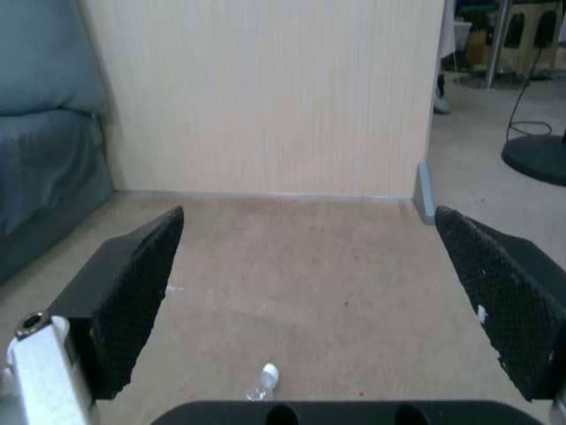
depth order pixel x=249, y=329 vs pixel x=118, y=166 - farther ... Pixel x=118, y=166
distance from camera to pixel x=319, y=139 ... 101.3 centimetres
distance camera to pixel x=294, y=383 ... 55.2 centimetres
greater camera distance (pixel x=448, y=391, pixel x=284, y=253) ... Pixel x=284, y=253
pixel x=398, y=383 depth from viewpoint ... 54.1 centimetres
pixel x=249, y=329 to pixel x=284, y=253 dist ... 24.3 centimetres
